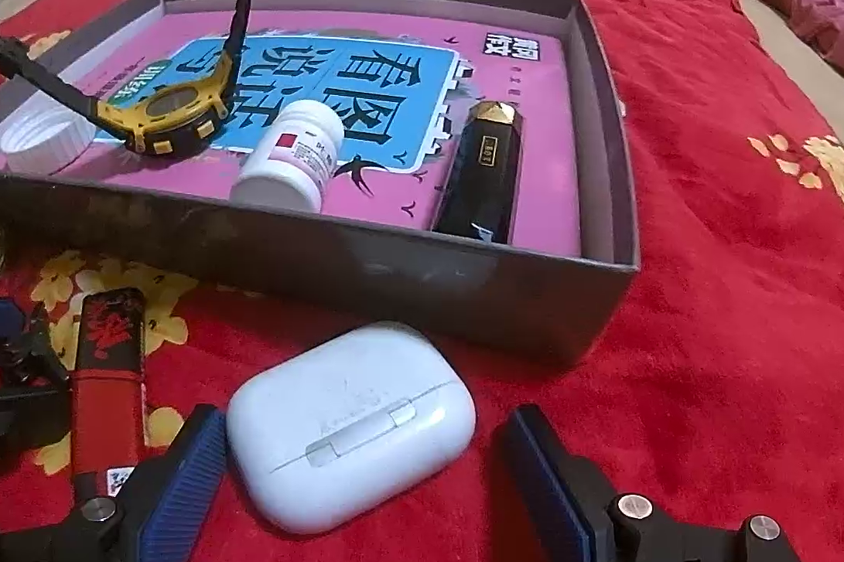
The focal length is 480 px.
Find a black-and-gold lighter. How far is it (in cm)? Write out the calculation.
Pixel: (485, 174)
Opposite edges: (452, 163), (517, 177)
Apparent size = √((517 − 452)² + (177 − 163)²) = 66 px
True size ≈ 1.9 cm
Depth = focal length × true size ÷ apparent size = 480 × 1.9 ÷ 66 = 13.8 cm
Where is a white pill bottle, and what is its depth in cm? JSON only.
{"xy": [295, 158], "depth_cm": 13.0}
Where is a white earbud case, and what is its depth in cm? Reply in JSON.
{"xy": [350, 421], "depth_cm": 10.4}
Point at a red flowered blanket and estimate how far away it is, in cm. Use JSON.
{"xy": [729, 298], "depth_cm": 13.0}
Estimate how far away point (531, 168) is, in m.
0.16
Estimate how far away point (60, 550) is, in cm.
5.7
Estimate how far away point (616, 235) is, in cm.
11.4
